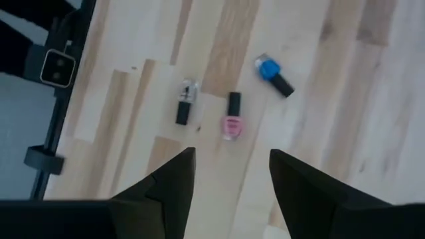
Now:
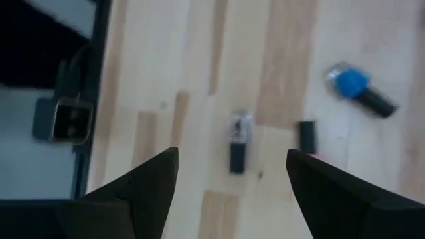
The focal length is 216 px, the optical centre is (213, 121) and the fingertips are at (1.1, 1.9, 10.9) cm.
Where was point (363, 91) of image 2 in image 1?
[274, 77]
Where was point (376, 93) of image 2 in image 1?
[283, 79]
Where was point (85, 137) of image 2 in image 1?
[67, 84]
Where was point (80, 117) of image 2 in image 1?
[65, 66]
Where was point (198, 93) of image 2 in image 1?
[162, 62]
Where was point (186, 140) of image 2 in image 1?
[148, 96]
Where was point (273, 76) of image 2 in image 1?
[218, 57]
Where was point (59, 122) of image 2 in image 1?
[47, 66]
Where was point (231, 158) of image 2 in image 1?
[177, 112]
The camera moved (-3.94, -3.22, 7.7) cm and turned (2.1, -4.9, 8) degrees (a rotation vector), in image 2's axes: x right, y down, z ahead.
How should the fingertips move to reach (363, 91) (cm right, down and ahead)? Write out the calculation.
Match in image 1: (274, 77)
Lens distortion: small
Corrected for the turn = (274, 77) rotated by (-2.1, 4.9, -8) degrees = (287, 75)
Disparity in x = 287 - 363 = -76 px
Pixels from centre = 287 - 213 = 74 px
Depth = (focal length * move right - pixels from centre * move ahead) / disparity = (216 * (-3.94) - 74 * 7.7) / (-76) = (-851.04 - 569.8) / (-76) = -1420.84 / (-76) = 18.7 cm
Right of the camera ≈ 13.2 cm
Down from the camera ≈ -2.6 cm
From the fingertips = (right, down, depth) - fingertips = (13.2, -2.6, 18.7) - (1.1, 1.9, 10.9) = (12.1, -4.5, 7.8) cm
Between the fingers? no
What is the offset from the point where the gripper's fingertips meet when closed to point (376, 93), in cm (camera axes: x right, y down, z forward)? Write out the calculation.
Match in image 1: (283, 79)
Lens distortion: small
Corrected for the turn = (283, 79) rotated by (-2.1, 4.9, -8) degrees = (297, 75)
Disparity in x = 297 - 376 = -79 px
Pixels from centre = 297 - 213 = 84 px
Depth = (focal length * move right - pixels from centre * move ahead) / disparity = (216 * (-3.94) - 84 * 7.7) / (-79) = (-851.04 - 646.8) / (-79) = -1497.84 / (-79) = 19.0 cm
Right of the camera ≈ 14.6 cm
Down from the camera ≈ -2.5 cm
From the fingertips = (right, down, depth) - fingertips = (14.6, -2.5, 19.0) - (1.1, 1.9, 10.9) = (13.5, -4.4, 8.1) cm
Between the fingers? no
